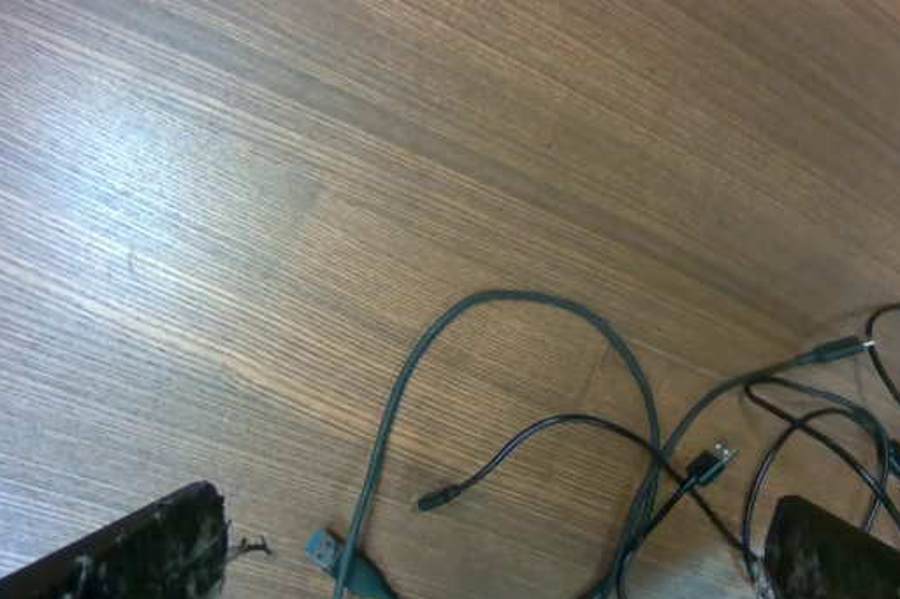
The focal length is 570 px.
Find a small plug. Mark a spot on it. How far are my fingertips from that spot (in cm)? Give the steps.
Where the fingertips would meet: pixel (498, 519), depth ≈ 9.5 cm
Small plug: pixel (707, 466), depth ≈ 31.5 cm
Ahead = object depth − fingertip depth = 31.5 − 9.5 = 22.0 cm
Right of the fingertips ≈ 11.4 cm
Down from the fingertips ≈ 4.9 cm
Distance = √(ahead² + right² + down²) = √(22.0² + 11.4² + 4.9²) = 25.3 cm
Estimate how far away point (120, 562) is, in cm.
7.0
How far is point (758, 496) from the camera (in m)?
0.33
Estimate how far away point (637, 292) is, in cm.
31.0
